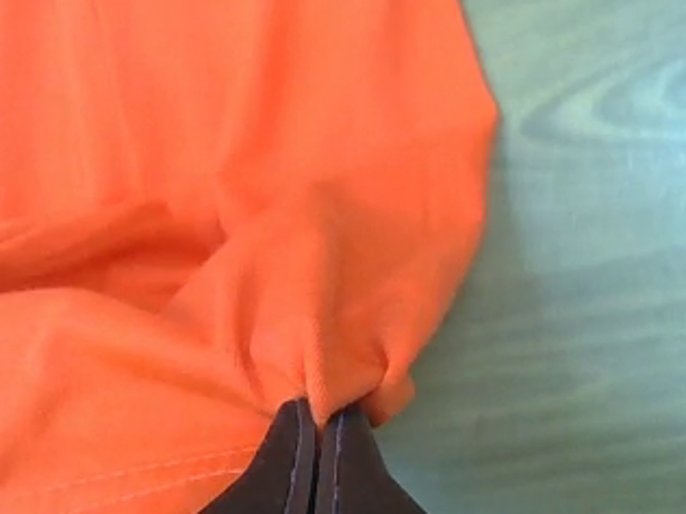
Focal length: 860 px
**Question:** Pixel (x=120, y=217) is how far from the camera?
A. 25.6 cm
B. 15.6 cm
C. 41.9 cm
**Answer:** A

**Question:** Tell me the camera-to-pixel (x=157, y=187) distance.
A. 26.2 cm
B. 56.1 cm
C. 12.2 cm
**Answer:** A

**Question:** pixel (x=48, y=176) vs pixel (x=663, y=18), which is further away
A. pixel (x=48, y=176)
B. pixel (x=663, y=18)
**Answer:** A

